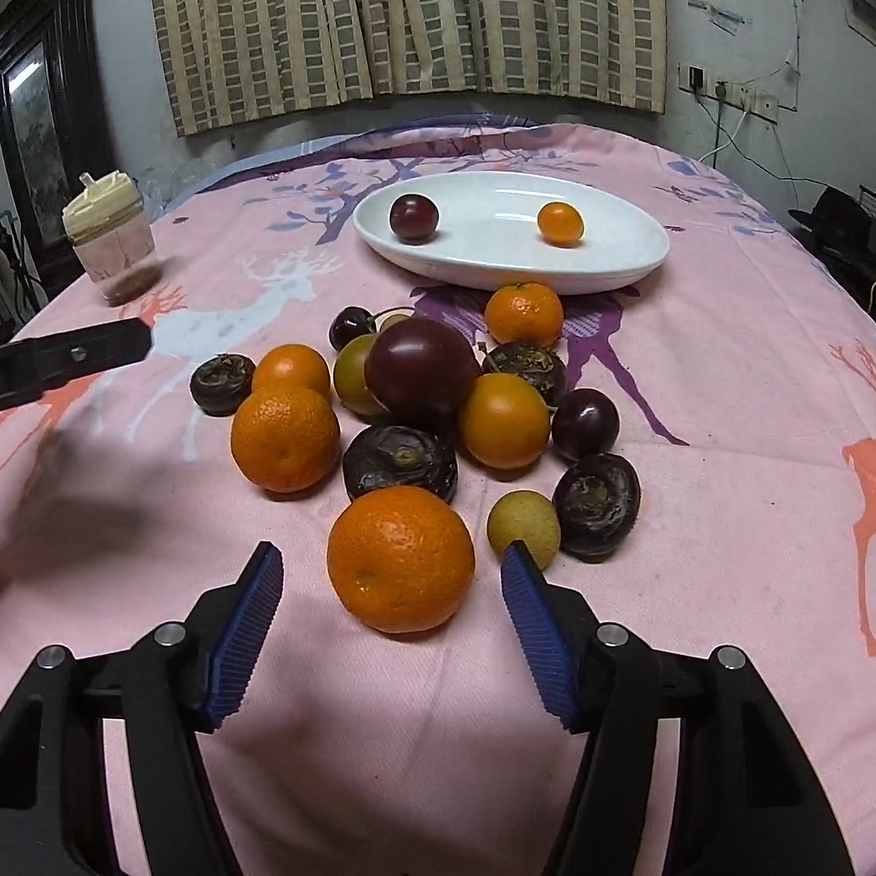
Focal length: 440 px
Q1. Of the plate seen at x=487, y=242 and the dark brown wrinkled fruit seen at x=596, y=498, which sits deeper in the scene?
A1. The plate is more distant.

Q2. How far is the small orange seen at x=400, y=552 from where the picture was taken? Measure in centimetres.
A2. 11.4 centimetres, roughly.

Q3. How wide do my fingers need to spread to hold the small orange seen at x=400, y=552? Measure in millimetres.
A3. It measures about 43 millimetres.

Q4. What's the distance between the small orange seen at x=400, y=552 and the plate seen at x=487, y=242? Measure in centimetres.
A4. ~29.2 centimetres

